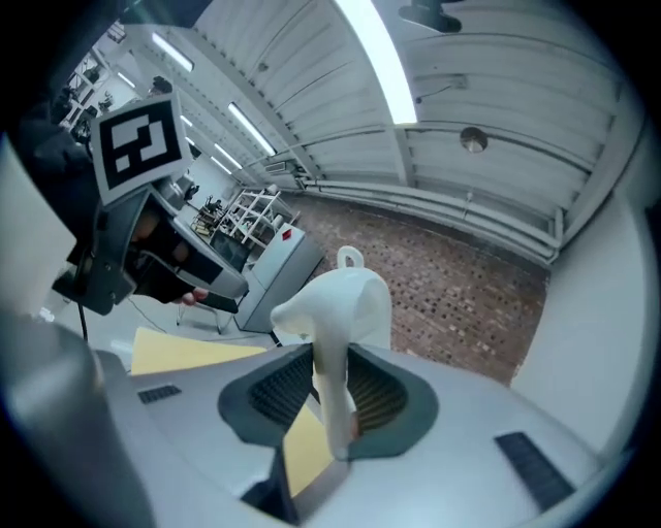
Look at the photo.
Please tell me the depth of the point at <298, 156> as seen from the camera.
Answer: The depth is 237 cm.
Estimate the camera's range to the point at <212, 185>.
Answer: Depth: 404 cm.
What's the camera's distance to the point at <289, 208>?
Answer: 281 cm from the camera.
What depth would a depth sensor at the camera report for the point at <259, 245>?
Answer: Its depth is about 316 cm.
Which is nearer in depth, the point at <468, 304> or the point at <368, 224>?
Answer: the point at <468, 304>
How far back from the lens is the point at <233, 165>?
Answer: The depth is 390 cm.
